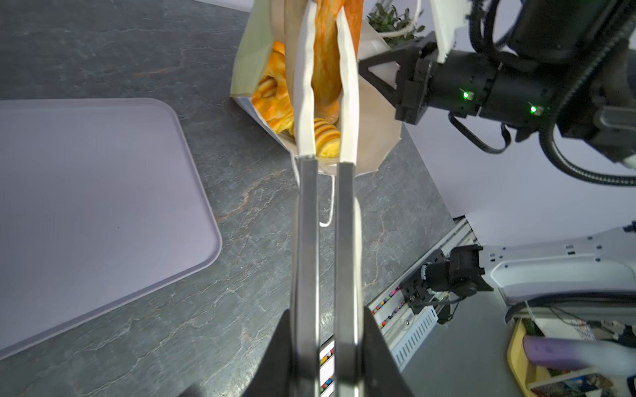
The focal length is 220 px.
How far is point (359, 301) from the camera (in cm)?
6.9
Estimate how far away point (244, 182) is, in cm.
40.2
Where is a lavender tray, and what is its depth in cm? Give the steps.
Location: (103, 206)
Endpoints: (111, 98), (111, 310)
Size in the image = 310 − 98 = 212 px
Actual size ≈ 27.5 cm
Distance from the camera = focal length × actual size / size in the image = 220 × 27.5 / 212 = 28.5 cm
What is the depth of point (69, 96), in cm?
31.3
